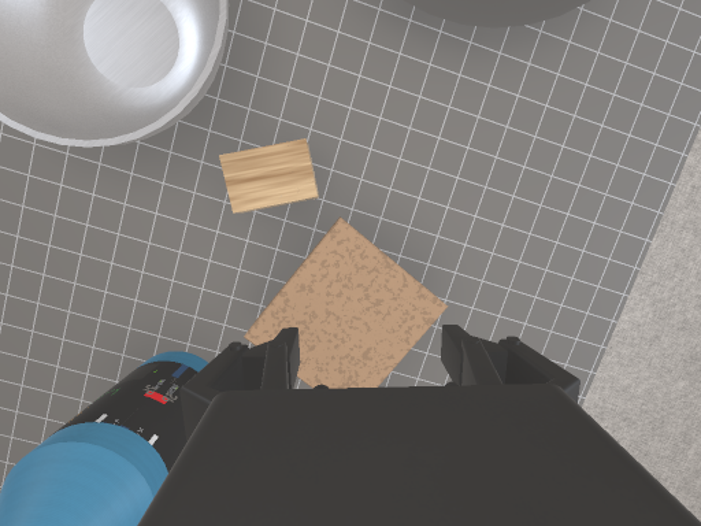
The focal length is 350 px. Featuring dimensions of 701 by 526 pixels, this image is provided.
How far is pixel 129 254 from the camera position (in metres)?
0.214

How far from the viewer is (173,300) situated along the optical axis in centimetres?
21.9

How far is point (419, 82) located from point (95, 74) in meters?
0.183

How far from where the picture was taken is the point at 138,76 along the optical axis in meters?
0.196

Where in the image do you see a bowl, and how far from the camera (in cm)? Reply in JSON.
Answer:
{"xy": [106, 66], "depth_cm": 19.5}

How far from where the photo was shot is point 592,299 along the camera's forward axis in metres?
0.230

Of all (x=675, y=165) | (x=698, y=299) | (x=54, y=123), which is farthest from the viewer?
(x=698, y=299)

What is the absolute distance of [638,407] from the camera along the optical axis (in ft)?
4.015

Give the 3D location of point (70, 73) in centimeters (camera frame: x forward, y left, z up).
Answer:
(19.2, 15.3, 10.3)

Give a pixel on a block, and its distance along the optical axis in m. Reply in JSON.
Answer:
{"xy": [269, 176], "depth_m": 0.192}

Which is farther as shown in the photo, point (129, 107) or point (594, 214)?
point (594, 214)

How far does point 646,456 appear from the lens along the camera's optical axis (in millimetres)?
1253

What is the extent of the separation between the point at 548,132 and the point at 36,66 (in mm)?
286

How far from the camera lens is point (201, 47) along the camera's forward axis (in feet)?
0.625

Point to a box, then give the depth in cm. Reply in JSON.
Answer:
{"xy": [349, 311], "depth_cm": 18.6}

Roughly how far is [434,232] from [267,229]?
0.103 meters

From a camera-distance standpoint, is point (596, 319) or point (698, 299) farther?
point (698, 299)

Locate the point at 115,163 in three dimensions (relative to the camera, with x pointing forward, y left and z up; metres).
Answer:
(0.206, 0.138, 0.058)

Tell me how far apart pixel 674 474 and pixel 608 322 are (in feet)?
5.281

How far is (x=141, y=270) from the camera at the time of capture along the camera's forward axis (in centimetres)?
21.6

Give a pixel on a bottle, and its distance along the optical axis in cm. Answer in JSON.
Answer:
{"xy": [106, 454], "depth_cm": 13.6}
